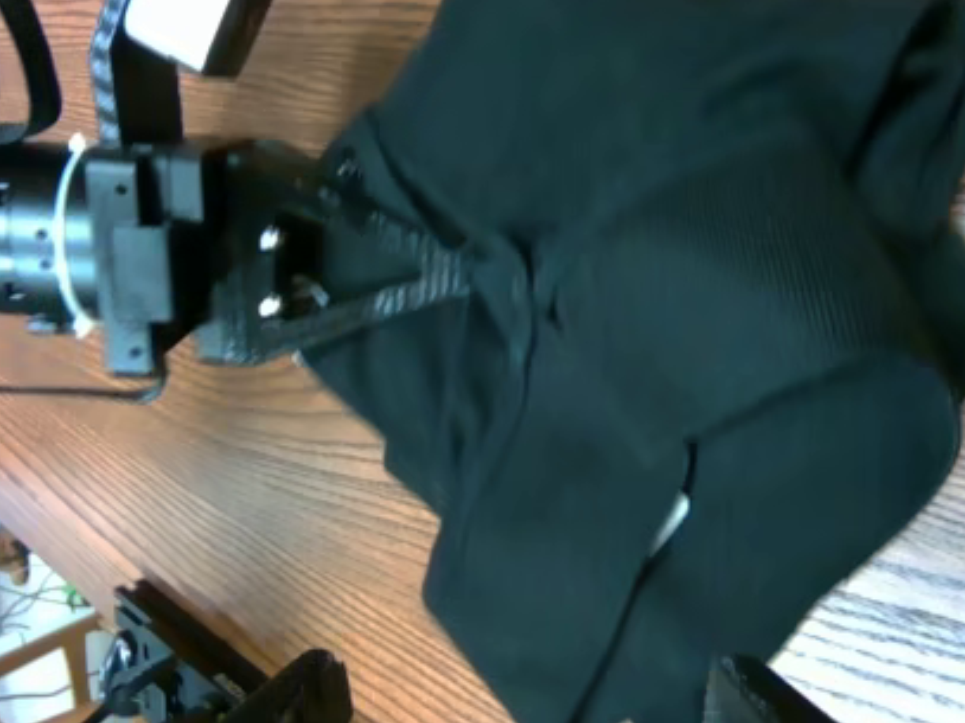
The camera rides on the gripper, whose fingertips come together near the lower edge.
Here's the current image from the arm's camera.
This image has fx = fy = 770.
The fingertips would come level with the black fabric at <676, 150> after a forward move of 5.7 in.
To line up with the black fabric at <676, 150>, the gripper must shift right.
